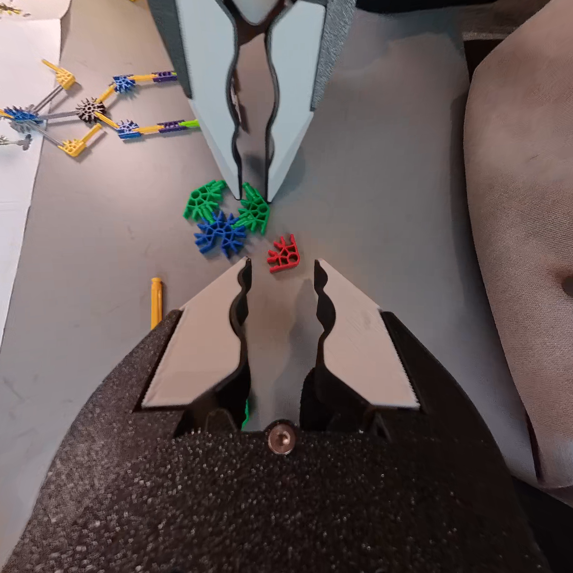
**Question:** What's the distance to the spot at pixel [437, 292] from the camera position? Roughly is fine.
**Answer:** Approx. 18 centimeters.

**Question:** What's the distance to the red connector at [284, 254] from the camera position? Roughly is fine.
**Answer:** Approx. 18 centimeters.

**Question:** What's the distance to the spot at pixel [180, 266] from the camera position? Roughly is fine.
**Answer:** Approx. 18 centimeters.

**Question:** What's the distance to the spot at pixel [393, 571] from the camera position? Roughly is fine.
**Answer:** Approx. 4 centimeters.

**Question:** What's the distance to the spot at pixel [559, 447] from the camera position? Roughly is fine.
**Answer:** Approx. 13 centimeters.

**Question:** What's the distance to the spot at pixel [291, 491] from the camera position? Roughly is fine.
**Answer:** Approx. 4 centimeters.

